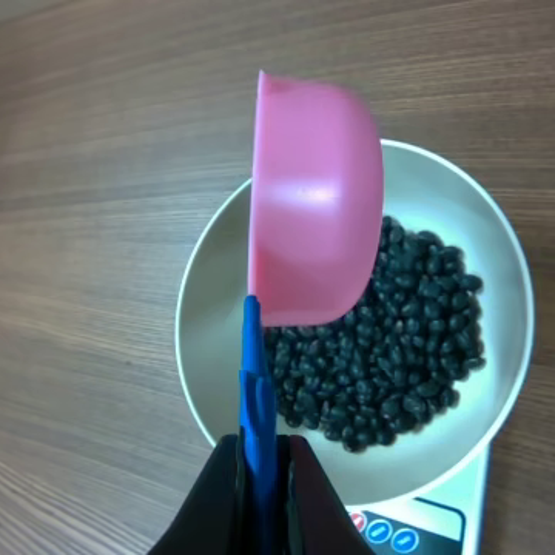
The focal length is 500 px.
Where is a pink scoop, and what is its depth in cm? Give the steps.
Position in the image: (318, 185)
Endpoints: (309, 324), (324, 85)
Apparent span = √((324 − 309)² + (324 − 85)²) = 239 px
Real span ≈ 6.2 cm
Depth = focal length × real span / apparent span = 500 × 6.2 / 239 = 13.0 cm
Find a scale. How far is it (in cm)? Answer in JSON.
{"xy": [427, 524], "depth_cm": 25.8}
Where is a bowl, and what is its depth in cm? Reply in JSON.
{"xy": [437, 201], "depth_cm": 24.3}
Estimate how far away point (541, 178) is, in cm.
29.0
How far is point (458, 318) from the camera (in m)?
0.247
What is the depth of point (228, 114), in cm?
41.8
